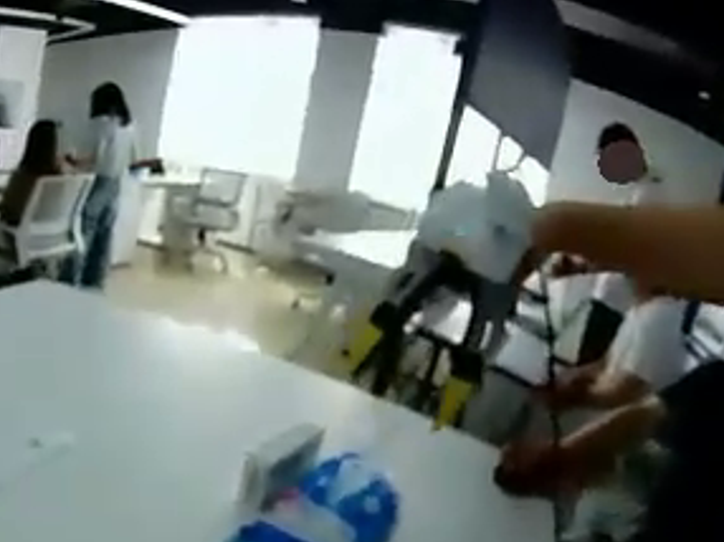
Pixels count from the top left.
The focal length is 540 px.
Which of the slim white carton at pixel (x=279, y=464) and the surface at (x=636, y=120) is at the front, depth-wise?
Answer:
The slim white carton at pixel (x=279, y=464).
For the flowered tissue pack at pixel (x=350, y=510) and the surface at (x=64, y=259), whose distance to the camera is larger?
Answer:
The surface at (x=64, y=259).
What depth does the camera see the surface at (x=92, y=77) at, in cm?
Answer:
517.8 cm.
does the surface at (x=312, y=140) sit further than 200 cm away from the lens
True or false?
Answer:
True.
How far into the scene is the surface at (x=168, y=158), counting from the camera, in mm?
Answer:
5077 mm.
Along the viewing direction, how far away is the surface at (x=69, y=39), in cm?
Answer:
523.5 cm.
